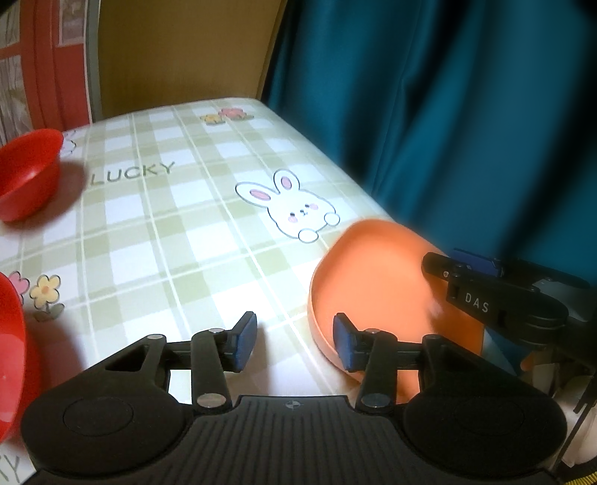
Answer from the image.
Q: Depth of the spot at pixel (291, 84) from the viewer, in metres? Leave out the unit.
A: 0.375
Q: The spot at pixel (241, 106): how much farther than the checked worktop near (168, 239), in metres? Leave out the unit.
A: 0.163
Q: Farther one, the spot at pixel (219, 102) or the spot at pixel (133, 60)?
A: spot at pixel (219, 102)
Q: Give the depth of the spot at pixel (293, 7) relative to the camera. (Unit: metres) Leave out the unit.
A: 0.300
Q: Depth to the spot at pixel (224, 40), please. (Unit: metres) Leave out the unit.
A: 0.297
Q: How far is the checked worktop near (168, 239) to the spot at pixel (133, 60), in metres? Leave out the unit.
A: 0.257
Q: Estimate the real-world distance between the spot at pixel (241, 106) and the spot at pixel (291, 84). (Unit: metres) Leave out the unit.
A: 0.084
